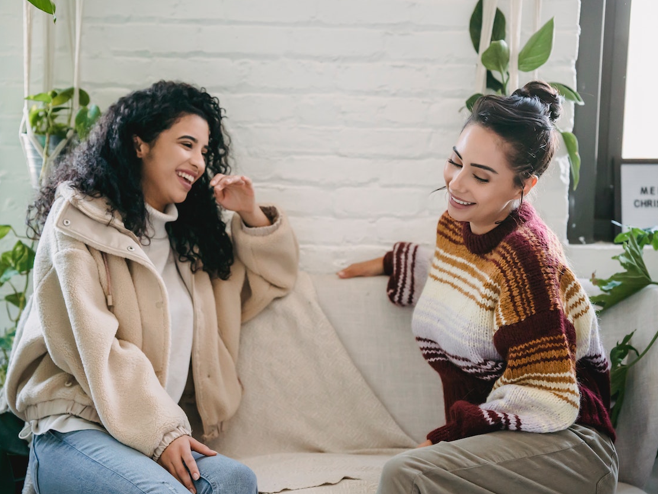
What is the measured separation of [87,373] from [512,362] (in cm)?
86

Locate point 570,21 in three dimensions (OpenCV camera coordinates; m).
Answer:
(0.71, -0.66, 1.81)

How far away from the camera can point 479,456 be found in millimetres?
1144

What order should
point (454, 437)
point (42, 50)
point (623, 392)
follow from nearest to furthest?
1. point (454, 437)
2. point (623, 392)
3. point (42, 50)

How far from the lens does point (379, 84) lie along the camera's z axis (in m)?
1.83

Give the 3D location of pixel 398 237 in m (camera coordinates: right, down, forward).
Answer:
(0.21, -0.03, 1.89)

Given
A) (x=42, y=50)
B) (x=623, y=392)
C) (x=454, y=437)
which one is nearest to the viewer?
(x=454, y=437)

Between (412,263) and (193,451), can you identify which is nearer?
(193,451)

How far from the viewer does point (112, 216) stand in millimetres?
1393

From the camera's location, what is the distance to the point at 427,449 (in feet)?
3.80

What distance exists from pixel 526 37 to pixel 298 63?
26.4 inches

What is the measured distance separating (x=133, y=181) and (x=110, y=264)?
21 centimetres

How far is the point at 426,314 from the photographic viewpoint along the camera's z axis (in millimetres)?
1495

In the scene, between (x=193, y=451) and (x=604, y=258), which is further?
(x=604, y=258)

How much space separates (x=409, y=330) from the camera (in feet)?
5.62

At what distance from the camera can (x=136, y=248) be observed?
1.40 m

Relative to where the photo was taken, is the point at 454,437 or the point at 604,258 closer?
the point at 454,437

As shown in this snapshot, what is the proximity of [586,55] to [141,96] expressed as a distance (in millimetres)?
1331

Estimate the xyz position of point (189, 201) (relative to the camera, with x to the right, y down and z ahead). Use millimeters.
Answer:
(-377, -123, 1653)

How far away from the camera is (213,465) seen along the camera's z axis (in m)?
1.25

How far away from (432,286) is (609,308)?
19.1 inches

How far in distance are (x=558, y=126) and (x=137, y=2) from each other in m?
1.30

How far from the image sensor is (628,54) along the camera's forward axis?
1933 millimetres
